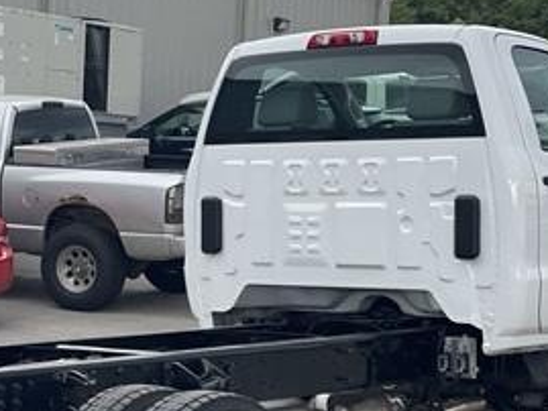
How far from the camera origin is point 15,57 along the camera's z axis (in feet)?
68.8

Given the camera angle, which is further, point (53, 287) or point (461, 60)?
point (53, 287)

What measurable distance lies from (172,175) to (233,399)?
10.4m

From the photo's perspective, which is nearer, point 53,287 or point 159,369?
point 159,369

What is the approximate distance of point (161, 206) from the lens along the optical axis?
16318 millimetres

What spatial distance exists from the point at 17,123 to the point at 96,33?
582cm

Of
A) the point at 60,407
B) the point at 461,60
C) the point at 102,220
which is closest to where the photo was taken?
the point at 60,407

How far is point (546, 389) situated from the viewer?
8422mm

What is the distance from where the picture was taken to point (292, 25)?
31.8 m

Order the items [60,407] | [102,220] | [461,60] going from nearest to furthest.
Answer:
1. [60,407]
2. [461,60]
3. [102,220]

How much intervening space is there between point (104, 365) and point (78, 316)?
10.1m

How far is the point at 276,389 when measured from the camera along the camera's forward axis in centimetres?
734

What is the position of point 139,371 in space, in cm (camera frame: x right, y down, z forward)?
(-51, 63, 674)

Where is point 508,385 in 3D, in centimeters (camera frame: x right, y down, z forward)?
(111, 85, 841)

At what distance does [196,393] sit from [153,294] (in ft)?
40.4

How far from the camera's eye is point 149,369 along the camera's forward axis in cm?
677

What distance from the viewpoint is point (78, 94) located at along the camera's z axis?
22607 millimetres

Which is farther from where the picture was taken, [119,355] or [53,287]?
[53,287]

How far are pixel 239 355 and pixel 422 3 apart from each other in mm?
67114

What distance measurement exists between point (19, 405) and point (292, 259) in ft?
7.41

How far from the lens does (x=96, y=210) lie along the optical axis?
1678 centimetres

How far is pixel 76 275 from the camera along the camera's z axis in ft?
55.4

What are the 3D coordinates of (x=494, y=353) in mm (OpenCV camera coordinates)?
(984, 661, 7944)
